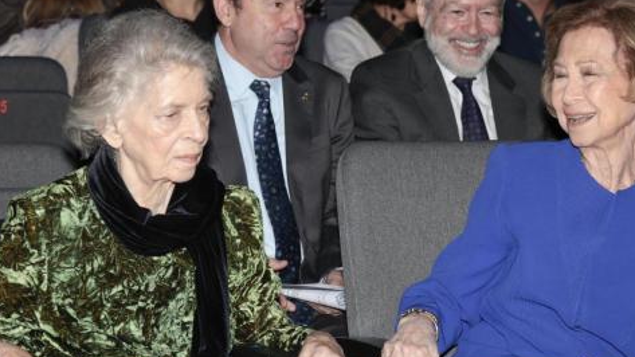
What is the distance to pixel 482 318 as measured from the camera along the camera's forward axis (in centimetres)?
305

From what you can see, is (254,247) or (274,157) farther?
(274,157)

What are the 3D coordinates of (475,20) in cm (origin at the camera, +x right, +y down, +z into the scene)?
(54, -54, 431)

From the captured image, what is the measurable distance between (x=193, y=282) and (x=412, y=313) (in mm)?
507

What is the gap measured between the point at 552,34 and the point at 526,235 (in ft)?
1.71

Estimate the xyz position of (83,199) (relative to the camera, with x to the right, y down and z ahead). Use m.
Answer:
(-0.51, 0.05, 2.80)

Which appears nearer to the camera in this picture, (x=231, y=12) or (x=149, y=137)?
(x=149, y=137)

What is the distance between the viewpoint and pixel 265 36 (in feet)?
13.0

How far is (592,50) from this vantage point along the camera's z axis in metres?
3.02

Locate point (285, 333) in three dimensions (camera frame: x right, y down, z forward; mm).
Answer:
(-74, 356, 2918)

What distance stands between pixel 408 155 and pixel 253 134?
770 mm

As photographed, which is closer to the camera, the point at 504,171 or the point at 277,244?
the point at 504,171

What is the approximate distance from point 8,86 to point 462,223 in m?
2.41

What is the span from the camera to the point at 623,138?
3.08 meters

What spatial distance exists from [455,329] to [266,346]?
0.46 metres

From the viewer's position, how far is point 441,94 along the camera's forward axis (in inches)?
163

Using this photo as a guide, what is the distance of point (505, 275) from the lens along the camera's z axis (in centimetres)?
304

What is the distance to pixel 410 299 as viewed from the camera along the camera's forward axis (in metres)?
2.97

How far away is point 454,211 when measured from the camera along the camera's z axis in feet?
10.7

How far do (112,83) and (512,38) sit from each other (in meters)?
3.53

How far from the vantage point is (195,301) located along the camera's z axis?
2.90m
